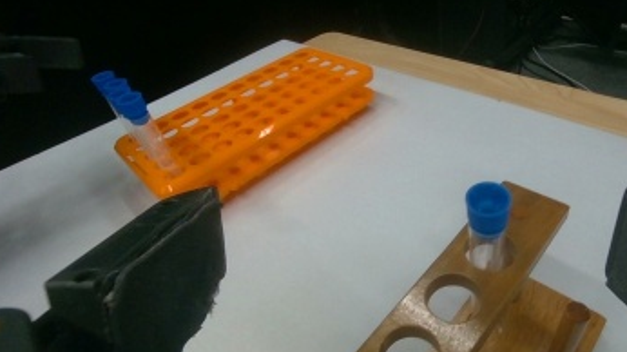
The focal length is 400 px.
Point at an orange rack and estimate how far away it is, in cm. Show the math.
Location: (240, 129)
Edges: (143, 182), (370, 69)
Size in the image = √((370 - 143)² + (182 - 69)²) = 254 px
Actual size ≈ 24.0 cm
Distance from the camera = focal length · actual size / size in the image = 400 · 24.0 / 254 = 37.8 cm
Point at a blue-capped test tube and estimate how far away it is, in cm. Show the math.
Location: (488, 196)
Edges: (469, 226), (507, 225)
Size in the image = √((507 - 469)² + (226 - 225)²) = 38 px
Actual size ≈ 1.4 cm
Distance from the camera = focal length · actual size / size in the image = 400 · 1.4 / 38 = 14.7 cm
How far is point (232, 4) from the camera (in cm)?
117.9
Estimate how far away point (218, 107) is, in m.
0.40
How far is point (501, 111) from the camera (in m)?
0.41
